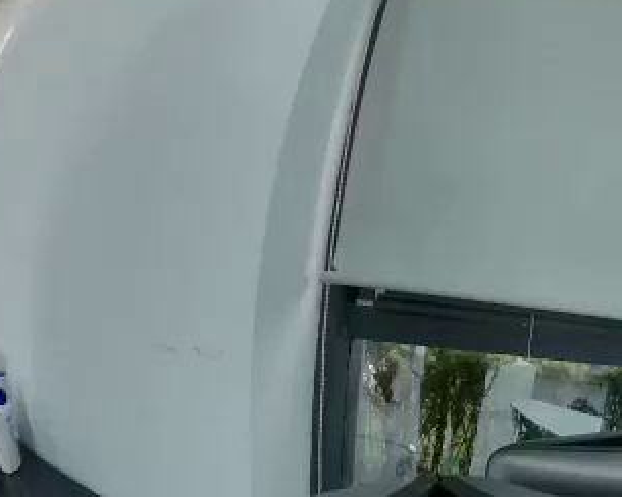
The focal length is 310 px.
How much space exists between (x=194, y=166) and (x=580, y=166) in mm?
597

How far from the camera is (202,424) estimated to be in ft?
1.154

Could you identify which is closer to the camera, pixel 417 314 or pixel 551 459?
pixel 551 459

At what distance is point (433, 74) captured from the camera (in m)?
0.538

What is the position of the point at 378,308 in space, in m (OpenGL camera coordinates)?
(0.122, -0.111, -0.567)

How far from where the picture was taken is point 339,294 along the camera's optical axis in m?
0.572

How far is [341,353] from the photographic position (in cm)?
59.4

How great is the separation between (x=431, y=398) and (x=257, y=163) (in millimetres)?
627

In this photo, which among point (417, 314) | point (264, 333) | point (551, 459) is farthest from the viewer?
point (417, 314)

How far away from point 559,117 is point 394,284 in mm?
437

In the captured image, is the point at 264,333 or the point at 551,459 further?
the point at 264,333

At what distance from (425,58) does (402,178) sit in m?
0.261

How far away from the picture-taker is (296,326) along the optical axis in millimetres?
462

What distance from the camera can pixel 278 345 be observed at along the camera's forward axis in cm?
40.4

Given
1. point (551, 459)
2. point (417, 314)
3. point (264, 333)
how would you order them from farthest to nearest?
1. point (417, 314)
2. point (264, 333)
3. point (551, 459)

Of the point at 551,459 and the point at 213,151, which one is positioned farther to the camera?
the point at 213,151

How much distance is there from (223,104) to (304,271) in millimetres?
255

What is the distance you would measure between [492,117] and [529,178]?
5.18 inches

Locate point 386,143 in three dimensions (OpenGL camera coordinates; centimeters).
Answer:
(12.1, 18.7, -53.8)

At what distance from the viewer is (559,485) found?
4.9 cm

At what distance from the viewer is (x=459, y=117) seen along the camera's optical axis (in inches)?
19.82

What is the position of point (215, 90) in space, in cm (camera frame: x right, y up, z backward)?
(-13.7, 21.3, -43.7)

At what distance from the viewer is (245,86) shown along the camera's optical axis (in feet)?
1.379
